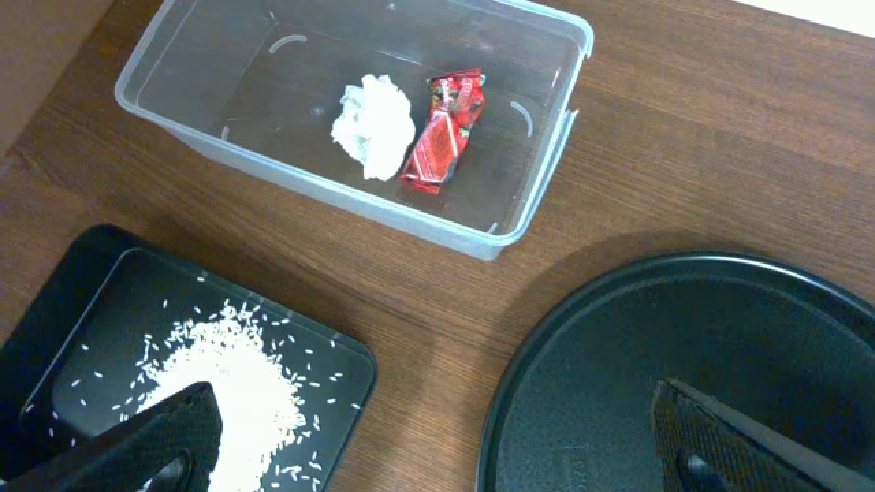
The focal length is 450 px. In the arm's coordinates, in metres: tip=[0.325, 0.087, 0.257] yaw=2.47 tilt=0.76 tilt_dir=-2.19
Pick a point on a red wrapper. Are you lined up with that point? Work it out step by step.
Red wrapper: pixel (457, 88)
Where the gripper would land if lowered straight down: (450, 389)
Gap right in the picture ≈ 0.005 m
Gap up in the picture ≈ 0.256 m
Picture right, in the arm's axes = (cos(yaw), sin(yaw)) = (cos(2.47), sin(2.47)) = (-0.783, 0.622)
Picture up, in the arm's axes = (-sin(yaw), cos(yaw)) = (-0.622, -0.783)
Move = gap right × picture right + gap up × picture up = 0.005 × (-0.783, 0.622) + 0.256 × (-0.622, -0.783) = (-0.163, -0.197) m
Goal = tip + move = (0.325, 0.087) + (-0.163, -0.197) = (0.162, -0.110) m
Length of the move = √((-0.163)² + (-0.197)²) = 0.256 m
Lined up (within 0.02 m)? 0.256 ≥ 0.02, so no
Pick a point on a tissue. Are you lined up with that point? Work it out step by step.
Tissue: pixel (375, 129)
Where the gripper would land if lowered straight down: (450, 389)
Gap right in the picture ≈ -0.064 m
Gap up in the picture ≈ 0.209 m
Picture right, in the arm's axes = (cos(yaw), sin(yaw)) = (cos(2.47), sin(2.47)) = (-0.783, 0.622)
Picture up, in the arm's axes = (-sin(yaw), cos(yaw)) = (-0.622, -0.783)
Move = gap right × picture right + gap up × picture up = -0.064 × (-0.783, 0.622) + 0.209 × (-0.622, -0.783) = (-0.080, -0.203) m
Goal = tip + move = (0.325, 0.087) + (-0.080, -0.203) = (0.245, -0.116) m
Length of the move = √((-0.080)² + (-0.203)²) = 0.218 m
Lined up (within 0.02 m)? 0.218 ≥ 0.02, so no
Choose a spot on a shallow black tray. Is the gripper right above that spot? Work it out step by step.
Shallow black tray: pixel (99, 305)
Where the gripper would land if lowered straight down: (450, 389)
Gap right in the picture ≈ -0.300 m
Gap up in the picture ≈ 0.064 m
Picture right, in the arm's axes = (cos(yaw), sin(yaw)) = (cos(2.47), sin(2.47)) = (-0.783, 0.622)
Picture up, in the arm's axes = (-sin(yaw), cos(yaw)) = (-0.622, -0.783)
Move = gap right × picture right + gap up × picture up = -0.300 × (-0.783, 0.622) + 0.064 × (-0.622, -0.783) = (0.195, -0.237) m
Goal = tip + move = (0.325, 0.087) + (0.195, -0.237) = (0.520, -0.150) m
Length of the move = √(0.195² + (-0.237)²) = 0.307 m
Lined up (within 0.02 m)? 0.307 ≥ 0.02, so no
